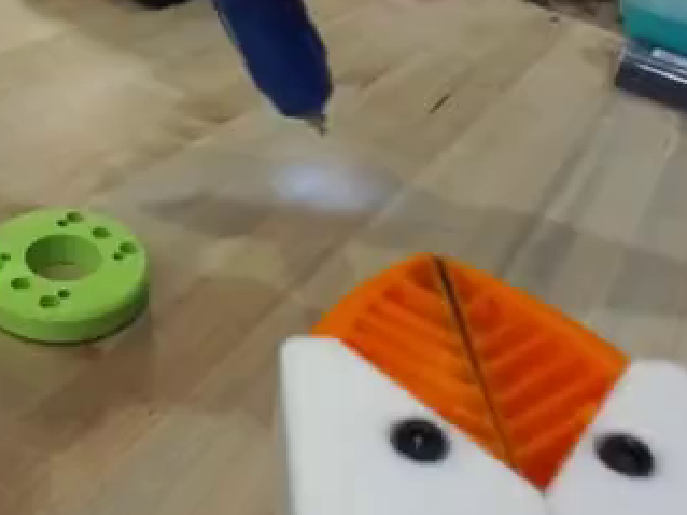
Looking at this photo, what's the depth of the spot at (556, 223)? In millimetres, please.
~562 millimeters

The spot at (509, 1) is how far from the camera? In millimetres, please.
~932 millimeters

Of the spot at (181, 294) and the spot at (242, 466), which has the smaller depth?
The spot at (242, 466)

